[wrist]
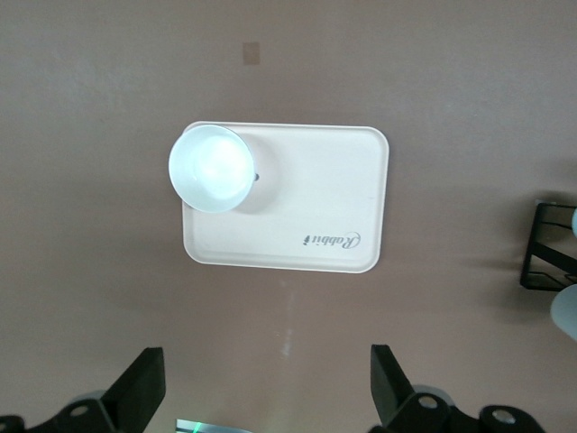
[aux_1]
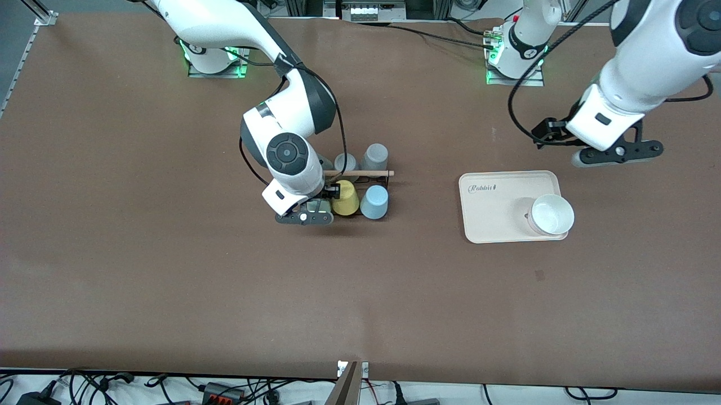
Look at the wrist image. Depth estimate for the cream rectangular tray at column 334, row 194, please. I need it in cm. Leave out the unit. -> 52.7
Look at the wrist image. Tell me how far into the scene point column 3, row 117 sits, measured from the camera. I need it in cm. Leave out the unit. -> 54.7
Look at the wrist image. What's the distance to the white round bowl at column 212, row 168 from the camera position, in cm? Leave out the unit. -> 52.0
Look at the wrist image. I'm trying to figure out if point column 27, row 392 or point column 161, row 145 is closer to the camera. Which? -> point column 161, row 145
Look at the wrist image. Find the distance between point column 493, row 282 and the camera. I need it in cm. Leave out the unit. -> 53.7
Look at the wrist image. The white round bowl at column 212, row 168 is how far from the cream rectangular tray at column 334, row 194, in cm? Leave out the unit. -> 18.6
